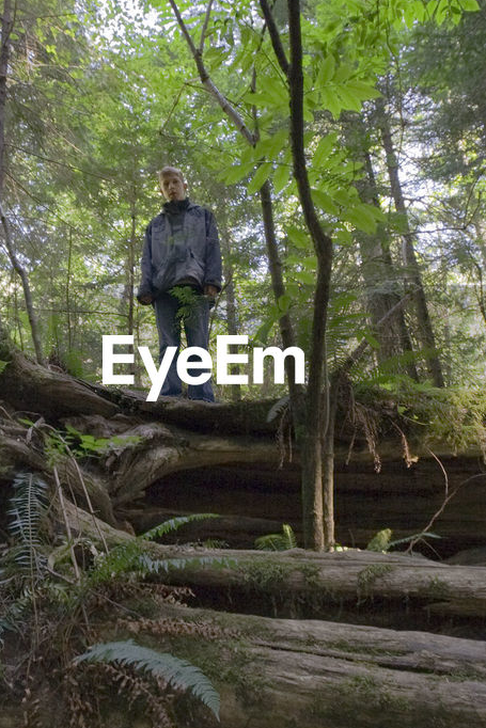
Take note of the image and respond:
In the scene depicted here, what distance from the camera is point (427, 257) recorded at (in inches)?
394

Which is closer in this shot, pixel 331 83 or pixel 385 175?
pixel 331 83

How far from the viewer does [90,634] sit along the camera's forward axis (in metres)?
2.25

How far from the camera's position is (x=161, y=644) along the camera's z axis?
2.35 m

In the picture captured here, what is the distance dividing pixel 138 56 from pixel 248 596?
8.90 m

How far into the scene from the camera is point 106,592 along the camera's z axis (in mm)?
2444

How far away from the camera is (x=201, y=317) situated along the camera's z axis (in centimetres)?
581

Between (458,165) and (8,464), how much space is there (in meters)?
8.63

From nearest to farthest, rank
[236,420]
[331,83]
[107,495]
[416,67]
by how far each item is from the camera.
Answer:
[331,83], [107,495], [236,420], [416,67]

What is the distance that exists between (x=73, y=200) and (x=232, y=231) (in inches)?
154

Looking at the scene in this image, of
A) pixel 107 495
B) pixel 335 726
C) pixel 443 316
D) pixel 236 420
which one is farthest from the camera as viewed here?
pixel 443 316

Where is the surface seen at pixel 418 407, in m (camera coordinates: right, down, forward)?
(1.27, 0.32, 4.67)

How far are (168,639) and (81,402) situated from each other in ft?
7.15

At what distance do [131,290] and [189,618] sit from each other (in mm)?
9258

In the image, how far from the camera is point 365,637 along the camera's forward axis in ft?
8.41

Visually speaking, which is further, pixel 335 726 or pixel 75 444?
pixel 75 444

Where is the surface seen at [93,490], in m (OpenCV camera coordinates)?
(-0.88, 0.73, 3.52)

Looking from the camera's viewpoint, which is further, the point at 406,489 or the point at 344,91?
the point at 406,489

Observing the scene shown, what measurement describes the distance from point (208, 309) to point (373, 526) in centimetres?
251

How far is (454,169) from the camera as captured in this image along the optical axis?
9.70 metres

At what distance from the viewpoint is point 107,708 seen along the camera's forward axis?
7.01 feet

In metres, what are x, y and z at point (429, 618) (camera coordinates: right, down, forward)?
(0.87, 1.21, 3.03)

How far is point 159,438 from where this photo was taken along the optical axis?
14.0ft
